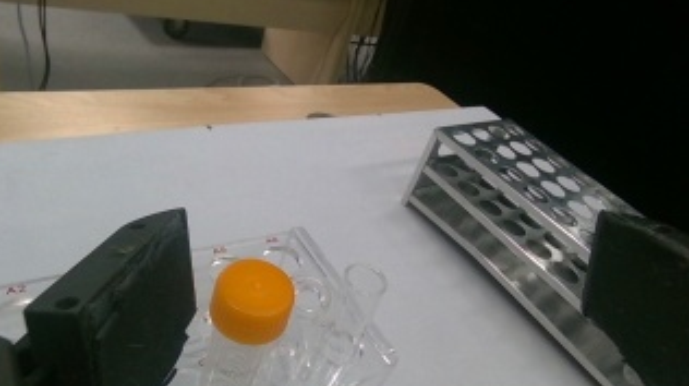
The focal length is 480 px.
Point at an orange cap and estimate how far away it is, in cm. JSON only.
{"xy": [254, 291], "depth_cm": 12.1}
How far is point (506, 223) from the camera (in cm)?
34.1
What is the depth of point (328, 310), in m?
0.189
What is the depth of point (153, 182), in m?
0.326
